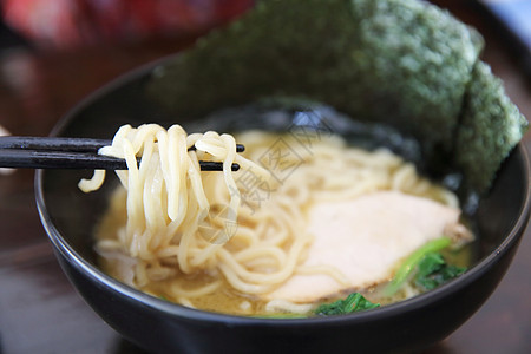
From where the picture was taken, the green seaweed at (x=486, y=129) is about 40.7 centimeters away.
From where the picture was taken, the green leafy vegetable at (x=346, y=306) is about 36.6 centimeters away.
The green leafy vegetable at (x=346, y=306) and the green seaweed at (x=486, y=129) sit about 11.1 centimeters from each other.
